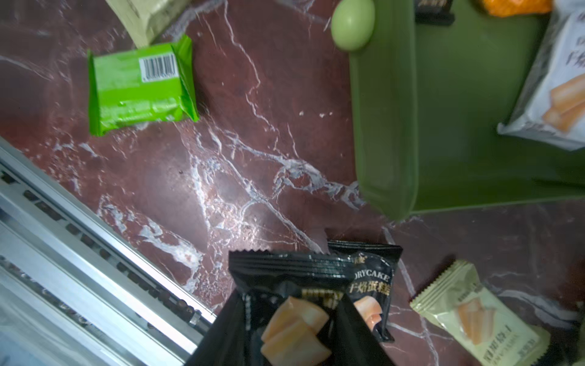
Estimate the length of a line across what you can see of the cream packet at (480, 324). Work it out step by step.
Actual span ≈ 4.1 cm
Edge pixels: (462, 345), (501, 302)
Span in pixels = √((501 - 462)² + (345 - 302)²) = 58 px
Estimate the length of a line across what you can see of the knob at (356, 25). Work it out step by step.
Actual span ≈ 2.4 cm
Edge pixels: (331, 25), (374, 25)
Span in pixels = 374 - 331 = 43 px
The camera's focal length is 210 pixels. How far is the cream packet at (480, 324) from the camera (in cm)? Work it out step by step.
Distance = focal length × actual span / span in pixels = 210 × 4.1 / 58 = 14.8 cm
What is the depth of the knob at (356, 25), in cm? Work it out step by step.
Distance = focal length × actual span / span in pixels = 210 × 2.4 / 43 = 11.7 cm
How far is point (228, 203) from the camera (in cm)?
16.1
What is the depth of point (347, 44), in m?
0.12
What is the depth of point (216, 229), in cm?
16.3
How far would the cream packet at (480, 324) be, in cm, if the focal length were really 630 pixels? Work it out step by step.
Distance = focal length × actual span / span in pixels = 630 × 4.1 / 58 = 44.5 cm
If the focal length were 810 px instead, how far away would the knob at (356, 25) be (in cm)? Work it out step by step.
Distance = focal length × actual span / span in pixels = 810 × 2.4 / 43 = 45.2 cm
